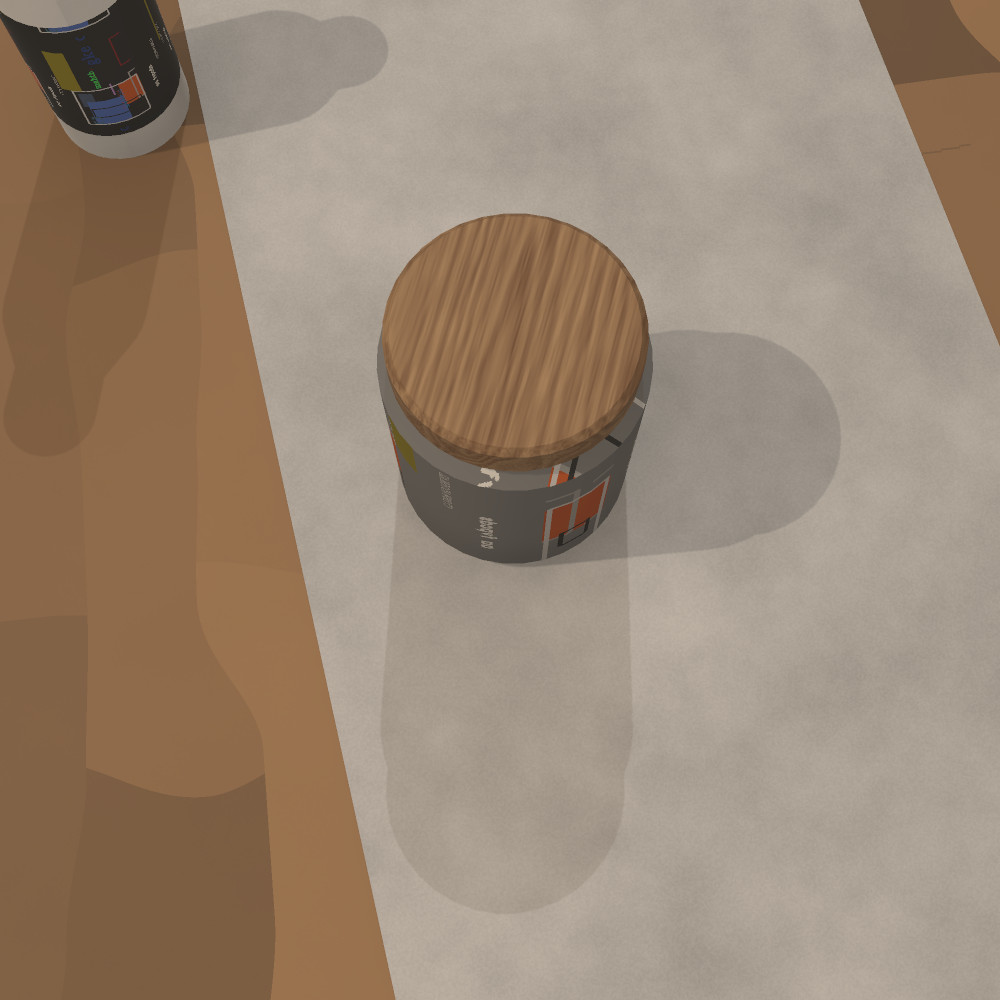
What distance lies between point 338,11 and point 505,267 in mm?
205

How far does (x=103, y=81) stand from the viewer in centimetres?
43.2

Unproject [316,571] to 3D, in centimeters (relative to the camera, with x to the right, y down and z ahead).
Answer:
(-6.1, 2.4, 42.7)

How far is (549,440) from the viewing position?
1.082 ft

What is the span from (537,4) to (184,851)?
1.098 feet

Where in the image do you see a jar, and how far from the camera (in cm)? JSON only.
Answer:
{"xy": [514, 384], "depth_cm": 33.4}

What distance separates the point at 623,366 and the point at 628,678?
0.123 metres

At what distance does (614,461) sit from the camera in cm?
36.1

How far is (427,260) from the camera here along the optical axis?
1.132 ft

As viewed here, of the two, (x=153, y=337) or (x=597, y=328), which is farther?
(x=153, y=337)

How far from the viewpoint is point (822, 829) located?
402mm

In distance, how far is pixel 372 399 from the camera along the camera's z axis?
0.446 meters

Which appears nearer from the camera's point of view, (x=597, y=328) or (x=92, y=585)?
(x=597, y=328)

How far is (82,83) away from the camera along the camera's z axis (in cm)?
43.1

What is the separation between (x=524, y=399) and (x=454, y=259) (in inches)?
1.75

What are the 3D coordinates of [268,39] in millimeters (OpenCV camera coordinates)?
(-88, -176, 490)

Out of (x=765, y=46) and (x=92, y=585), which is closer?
(x=92, y=585)

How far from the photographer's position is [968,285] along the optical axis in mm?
458
